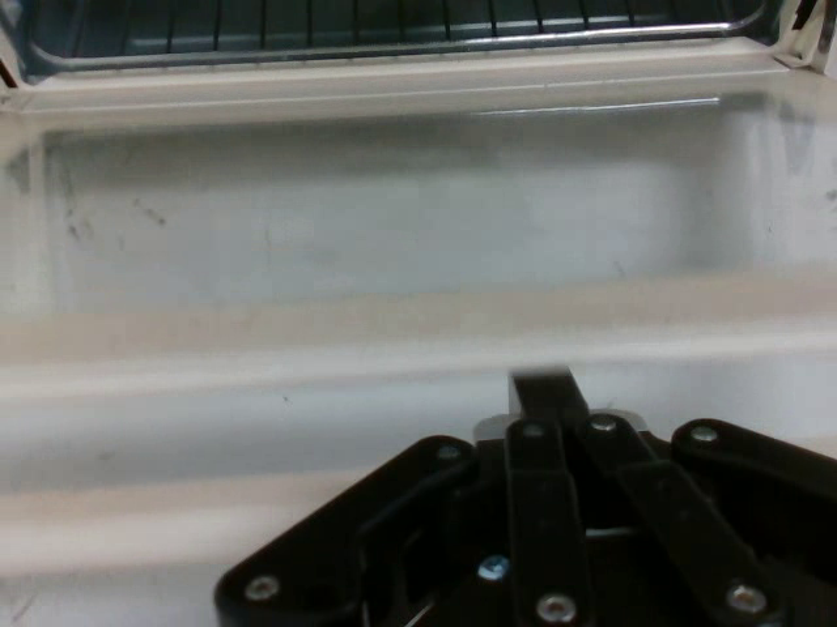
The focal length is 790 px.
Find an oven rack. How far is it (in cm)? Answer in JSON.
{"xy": [392, 26], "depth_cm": 46.4}
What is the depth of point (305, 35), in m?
0.462
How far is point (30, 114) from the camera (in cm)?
41.0
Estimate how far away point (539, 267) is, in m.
0.397
